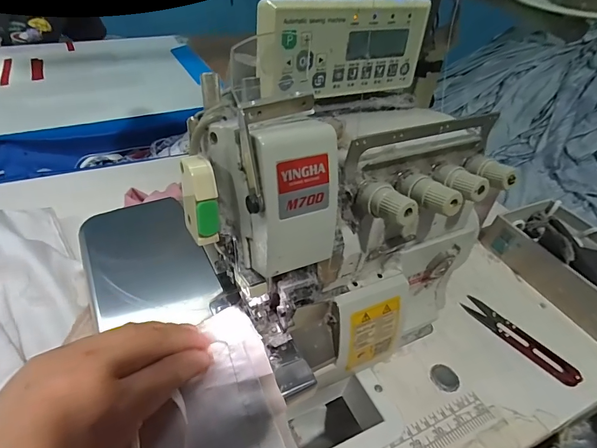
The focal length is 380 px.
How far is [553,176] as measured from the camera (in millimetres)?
1689

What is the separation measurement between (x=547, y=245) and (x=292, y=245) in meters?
0.38

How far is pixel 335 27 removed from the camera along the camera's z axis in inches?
10.99

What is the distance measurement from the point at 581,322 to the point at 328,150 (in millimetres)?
415

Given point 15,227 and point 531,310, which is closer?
point 15,227

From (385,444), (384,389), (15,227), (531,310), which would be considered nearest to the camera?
(385,444)

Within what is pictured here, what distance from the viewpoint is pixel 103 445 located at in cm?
15.9

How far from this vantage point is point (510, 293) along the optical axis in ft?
1.57

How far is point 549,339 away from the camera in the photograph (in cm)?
44.4

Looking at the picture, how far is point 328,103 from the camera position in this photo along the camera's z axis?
31.6 centimetres

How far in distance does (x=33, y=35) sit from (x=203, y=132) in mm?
1155

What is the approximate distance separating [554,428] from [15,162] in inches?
35.13

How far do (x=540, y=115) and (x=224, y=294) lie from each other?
1862mm

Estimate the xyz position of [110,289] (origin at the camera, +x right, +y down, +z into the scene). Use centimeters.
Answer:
(-14.2, 4.9, 27.2)

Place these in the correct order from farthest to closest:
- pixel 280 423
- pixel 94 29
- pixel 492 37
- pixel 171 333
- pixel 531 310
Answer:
pixel 492 37, pixel 94 29, pixel 531 310, pixel 280 423, pixel 171 333

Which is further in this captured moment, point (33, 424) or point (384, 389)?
point (384, 389)

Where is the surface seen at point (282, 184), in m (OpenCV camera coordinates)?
(-0.009, -0.021, 0.201)

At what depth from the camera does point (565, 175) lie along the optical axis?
167.5 centimetres

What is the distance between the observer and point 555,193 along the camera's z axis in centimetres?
168.7

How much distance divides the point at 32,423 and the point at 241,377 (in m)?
0.11

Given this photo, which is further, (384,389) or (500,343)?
(500,343)

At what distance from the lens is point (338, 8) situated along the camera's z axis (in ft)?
0.89

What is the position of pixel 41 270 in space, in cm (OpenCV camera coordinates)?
(-25.3, 4.6, 35.0)
